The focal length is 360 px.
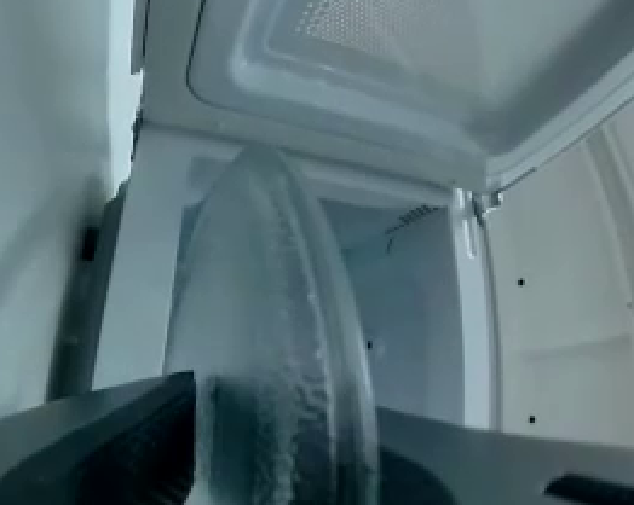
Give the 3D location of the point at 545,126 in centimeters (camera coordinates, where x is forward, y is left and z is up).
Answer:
(18.1, -12.3, 6.0)

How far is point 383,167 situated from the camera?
20.5 centimetres

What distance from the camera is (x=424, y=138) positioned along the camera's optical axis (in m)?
0.182

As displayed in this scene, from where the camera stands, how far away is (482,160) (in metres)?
0.206

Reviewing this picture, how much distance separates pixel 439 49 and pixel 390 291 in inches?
7.63

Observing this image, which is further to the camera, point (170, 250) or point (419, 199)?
point (419, 199)

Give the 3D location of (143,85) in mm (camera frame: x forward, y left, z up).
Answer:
(126, 68, 68)

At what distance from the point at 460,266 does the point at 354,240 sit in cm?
11.1

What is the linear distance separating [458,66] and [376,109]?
0.041 m

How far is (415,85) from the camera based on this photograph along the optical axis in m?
0.158

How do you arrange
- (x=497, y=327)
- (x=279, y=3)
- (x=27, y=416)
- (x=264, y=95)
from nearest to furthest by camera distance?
1. (x=27, y=416)
2. (x=279, y=3)
3. (x=264, y=95)
4. (x=497, y=327)

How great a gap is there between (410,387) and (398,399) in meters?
0.020

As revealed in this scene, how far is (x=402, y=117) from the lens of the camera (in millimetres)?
170

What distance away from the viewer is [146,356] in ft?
0.453

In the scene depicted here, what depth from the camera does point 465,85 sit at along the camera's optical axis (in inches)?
6.34

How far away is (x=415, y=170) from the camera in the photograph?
8.29 inches

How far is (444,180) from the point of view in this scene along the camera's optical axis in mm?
226

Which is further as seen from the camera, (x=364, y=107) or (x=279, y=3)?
(x=364, y=107)

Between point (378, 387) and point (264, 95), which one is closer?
point (264, 95)

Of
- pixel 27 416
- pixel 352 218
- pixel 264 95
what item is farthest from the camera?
pixel 352 218

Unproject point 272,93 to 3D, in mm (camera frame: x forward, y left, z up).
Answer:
(142, 16, 66)

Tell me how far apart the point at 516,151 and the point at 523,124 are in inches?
0.77

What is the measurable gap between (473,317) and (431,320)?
3.0 cm
